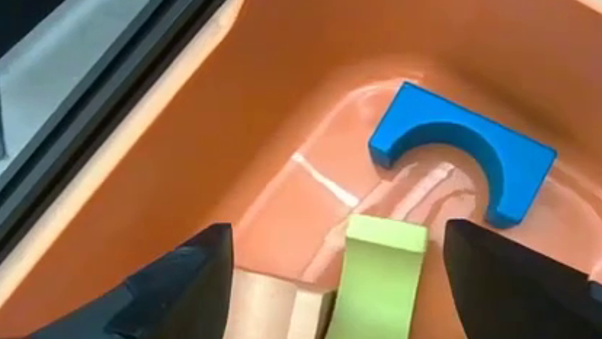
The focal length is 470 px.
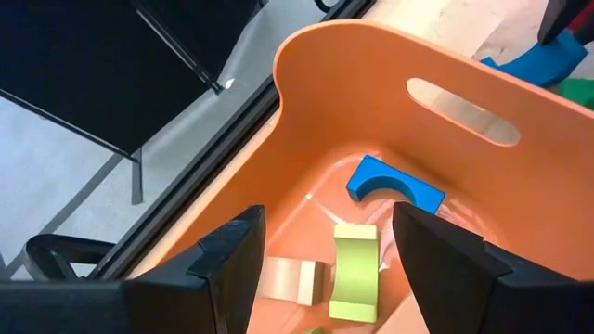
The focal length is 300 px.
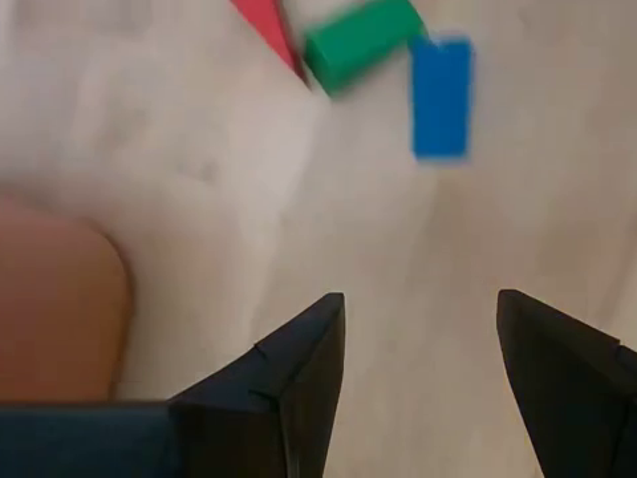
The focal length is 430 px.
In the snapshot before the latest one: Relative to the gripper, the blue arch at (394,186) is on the right.
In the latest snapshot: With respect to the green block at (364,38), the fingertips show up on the right side of the frame.
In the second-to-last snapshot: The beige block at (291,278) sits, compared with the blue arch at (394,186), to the left in the photo.
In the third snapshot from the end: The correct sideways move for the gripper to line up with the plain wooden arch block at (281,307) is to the left.
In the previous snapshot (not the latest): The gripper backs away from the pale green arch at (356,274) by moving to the left.
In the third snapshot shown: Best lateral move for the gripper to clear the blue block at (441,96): left.
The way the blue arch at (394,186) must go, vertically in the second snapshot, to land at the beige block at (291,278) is down.
